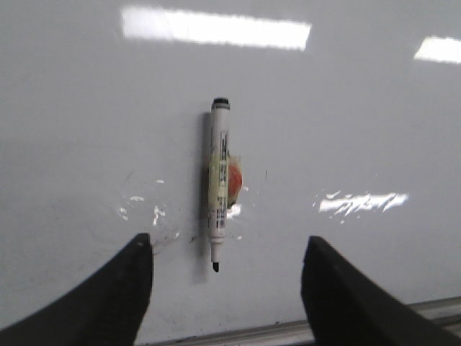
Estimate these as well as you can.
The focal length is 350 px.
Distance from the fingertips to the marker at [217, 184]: sixteen centimetres.
